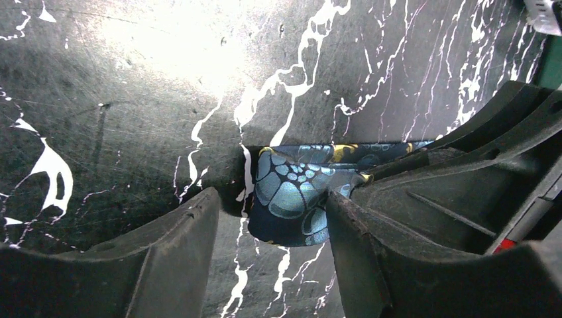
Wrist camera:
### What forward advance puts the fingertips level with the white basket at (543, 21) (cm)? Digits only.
23.4

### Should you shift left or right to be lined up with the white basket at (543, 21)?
right

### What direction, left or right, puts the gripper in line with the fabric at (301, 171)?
right

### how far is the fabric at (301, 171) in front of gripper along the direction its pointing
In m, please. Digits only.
0.006

